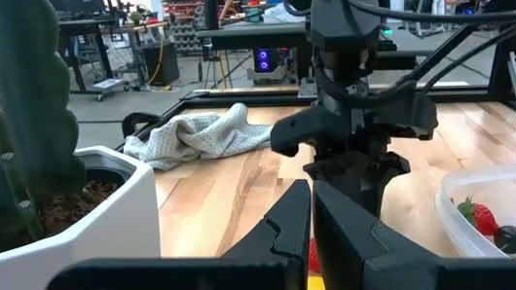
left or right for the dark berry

right

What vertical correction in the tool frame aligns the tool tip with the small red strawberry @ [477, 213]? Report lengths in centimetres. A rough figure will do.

The up/down offset of the small red strawberry @ [477, 213] from the tool axis, in the tool frame, is 14 centimeters down.

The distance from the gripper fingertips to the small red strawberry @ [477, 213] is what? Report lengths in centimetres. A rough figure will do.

Around 31 centimeters to the small red strawberry @ [477, 213].

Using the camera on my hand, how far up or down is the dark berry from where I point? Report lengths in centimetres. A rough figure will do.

Around 14 centimeters down, I think.

